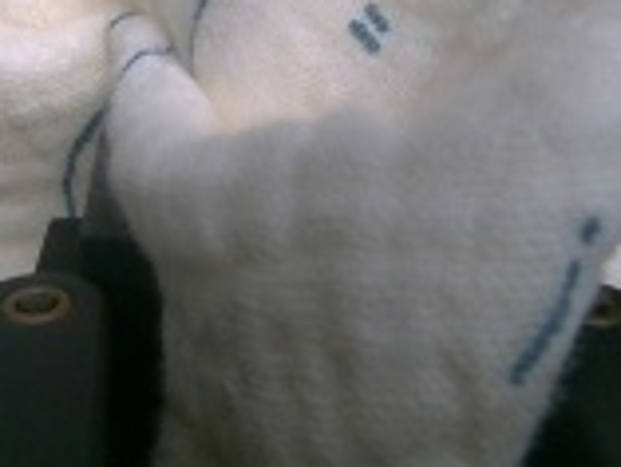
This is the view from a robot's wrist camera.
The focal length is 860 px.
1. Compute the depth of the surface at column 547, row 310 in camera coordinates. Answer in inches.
The depth is 2.7 inches.
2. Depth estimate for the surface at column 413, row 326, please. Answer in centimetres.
Close to 7.0 centimetres.
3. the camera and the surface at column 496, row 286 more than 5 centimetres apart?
yes
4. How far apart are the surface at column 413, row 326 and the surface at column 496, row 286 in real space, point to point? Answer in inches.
Straight line: 0.3 inches.
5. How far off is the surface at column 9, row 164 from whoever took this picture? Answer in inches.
Looks like 4.2 inches.
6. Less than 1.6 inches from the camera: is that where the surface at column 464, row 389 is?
no
